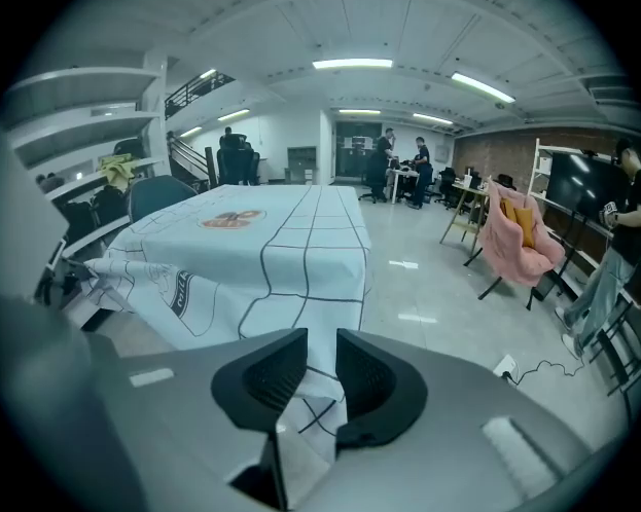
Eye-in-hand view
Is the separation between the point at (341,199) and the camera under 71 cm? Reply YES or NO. YES.
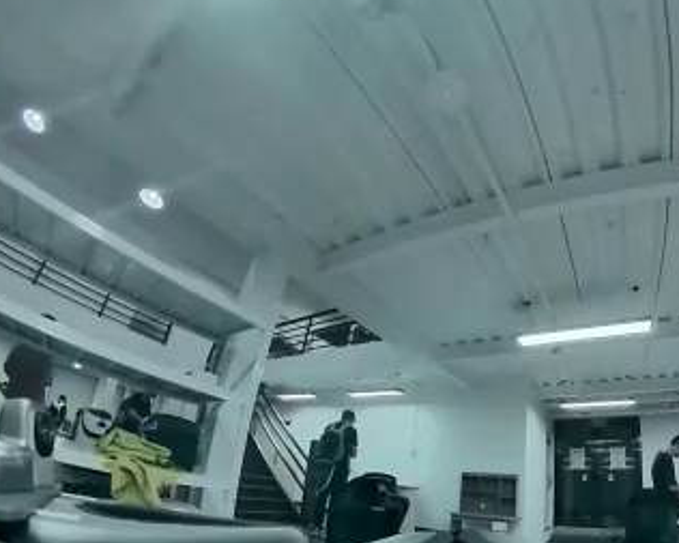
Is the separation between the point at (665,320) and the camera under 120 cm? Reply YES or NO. NO.
